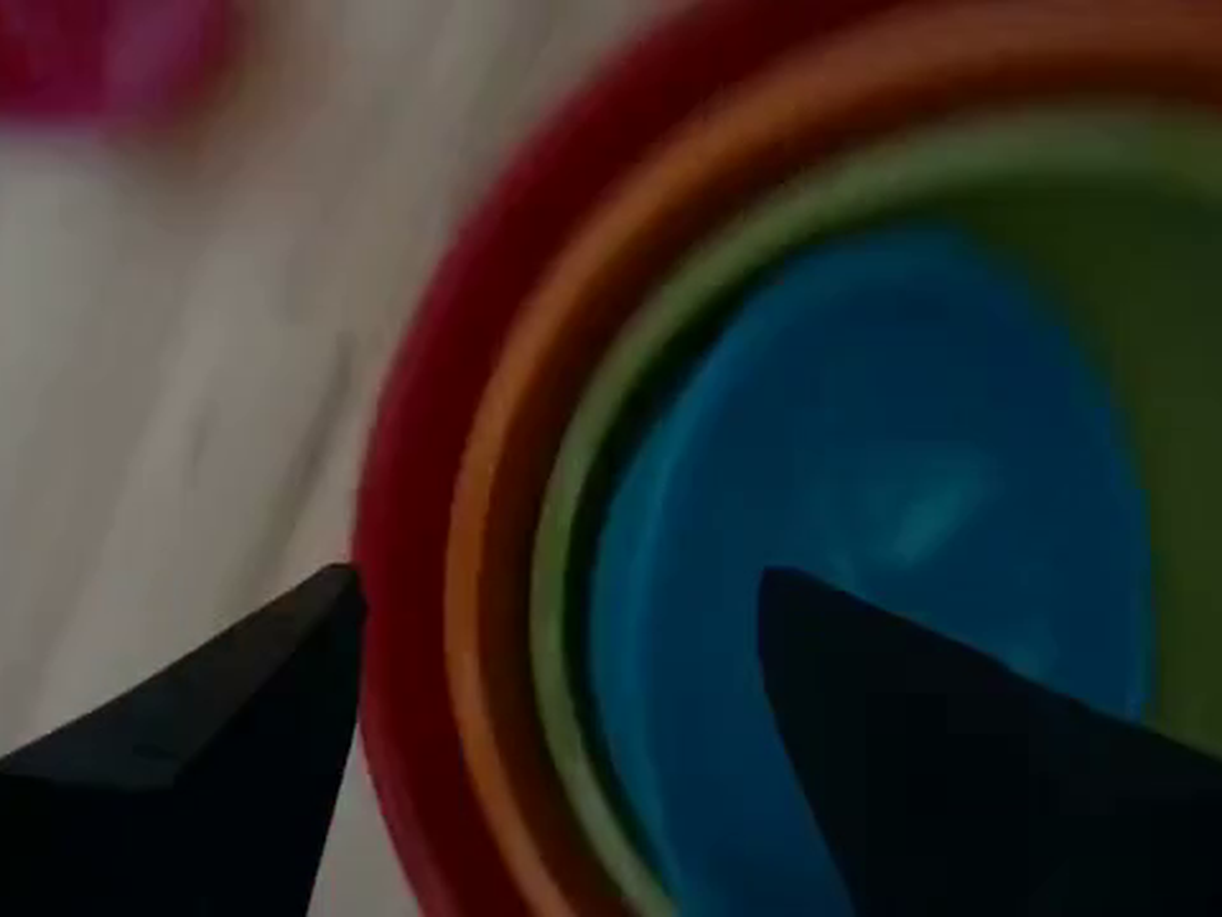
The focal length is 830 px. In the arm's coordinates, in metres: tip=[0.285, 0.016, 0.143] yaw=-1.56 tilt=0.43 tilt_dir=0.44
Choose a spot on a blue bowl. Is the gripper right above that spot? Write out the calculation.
Blue bowl: at (887, 447)
Going straight down, the gripper lands at: (611, 572)
Offset right in the picture ≈ 0.058 m
Offset up in the picture ≈ 0.025 m
Picture right, in the arm's axes = (cos(yaw), sin(yaw)) = (cos(-1.56), sin(-1.56)) = (0.011, -1.000)
Picture up, in the arm's axes = (-sin(yaw), cos(yaw)) = (1.000, 0.011)
Move = offset right × picture right + offset up × picture up = 0.058 × (0.011, -1.000) + 0.025 × (1.000, 0.011) = (0.026, -0.058) m
New position = tip + move = (0.285, 0.016) + (0.026, -0.058) = (0.311, -0.042) m
Length of the move = √(0.026² + (-0.058)²) = 0.064 m
Lined up (within 0.02 m)? 0.064 ≥ 0.02, so no
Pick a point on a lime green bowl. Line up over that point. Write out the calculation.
Lime green bowl: at (1141, 202)
Going straight down, the gripper lands at: (611, 572)
Offset right in the picture ≈ 0.102 m
Offset up in the picture ≈ 0.071 m
Picture right, in the arm's axes = (cos(yaw), sin(yaw)) = (cos(-1.56), sin(-1.56)) = (0.011, -1.000)
Picture up, in the arm's axes = (-sin(yaw), cos(yaw)) = (1.000, 0.011)
Move = offset right × picture right + offset up × picture up = 0.102 × (0.011, -1.000) + 0.071 × (1.000, 0.011) = (0.072, -0.101) m
New position = tip + move = (0.285, 0.016) + (0.072, -0.101) = (0.357, -0.085) m
Length of the move = √(0.072² + (-0.101)²) = 0.124 m
Lined up already (within 0.02 m)? 0.124 ≥ 0.02, so no
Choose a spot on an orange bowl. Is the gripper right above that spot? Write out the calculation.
Orange bowl: at (938, 62)
Going straight down, the gripper lands at: (611, 572)
Offset right in the picture ≈ 0.062 m
Offset up in the picture ≈ 0.095 m
Picture right, in the arm's axes = (cos(yaw), sin(yaw)) = (cos(-1.56), sin(-1.56)) = (0.011, -1.000)
Picture up, in the arm's axes = (-sin(yaw), cos(yaw)) = (1.000, 0.011)
Move = offset right × picture right + offset up × picture up = 0.062 × (0.011, -1.000) + 0.095 × (1.000, 0.011) = (0.096, -0.061) m
New position = tip + move = (0.285, 0.016) + (0.096, -0.061) = (0.381, -0.045) m
Length of the move = √(0.096² + (-0.061)²) = 0.114 m
Lined up (within 0.02 m)? 0.114 ≥ 0.02, so no
